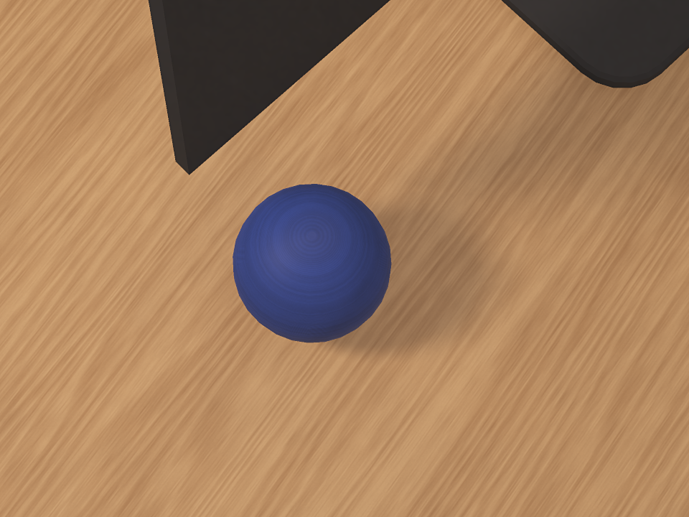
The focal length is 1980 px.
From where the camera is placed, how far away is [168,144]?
2.913 ft

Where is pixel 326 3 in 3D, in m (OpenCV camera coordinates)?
(-0.007, -0.097, 0.760)

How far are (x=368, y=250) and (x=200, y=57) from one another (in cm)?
14.1

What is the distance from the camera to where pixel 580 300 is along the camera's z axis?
86.6 centimetres

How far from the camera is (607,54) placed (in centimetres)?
89.5

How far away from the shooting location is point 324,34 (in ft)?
2.568

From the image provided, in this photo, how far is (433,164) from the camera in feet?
2.908

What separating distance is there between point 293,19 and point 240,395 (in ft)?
0.599

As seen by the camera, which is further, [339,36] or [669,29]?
[669,29]

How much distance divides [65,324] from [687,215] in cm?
27.8

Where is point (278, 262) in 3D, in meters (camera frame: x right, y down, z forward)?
(-0.027, 0.002, 0.803)

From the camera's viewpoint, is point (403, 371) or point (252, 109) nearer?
point (252, 109)

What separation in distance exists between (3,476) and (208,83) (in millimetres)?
211

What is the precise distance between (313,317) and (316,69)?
0.143 metres

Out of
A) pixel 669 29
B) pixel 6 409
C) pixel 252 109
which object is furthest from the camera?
pixel 669 29

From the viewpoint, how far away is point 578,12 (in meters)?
0.902

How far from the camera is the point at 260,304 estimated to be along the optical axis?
815 millimetres

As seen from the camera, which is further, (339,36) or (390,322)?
(390,322)

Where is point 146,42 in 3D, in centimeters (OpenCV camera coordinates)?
(-9.0, -9.9, 90.5)

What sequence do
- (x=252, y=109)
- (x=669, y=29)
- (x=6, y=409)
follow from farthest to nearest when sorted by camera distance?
(x=669, y=29)
(x=6, y=409)
(x=252, y=109)

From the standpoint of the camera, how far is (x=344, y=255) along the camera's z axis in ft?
2.637

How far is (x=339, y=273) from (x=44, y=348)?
0.463 feet

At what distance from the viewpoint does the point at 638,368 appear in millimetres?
856
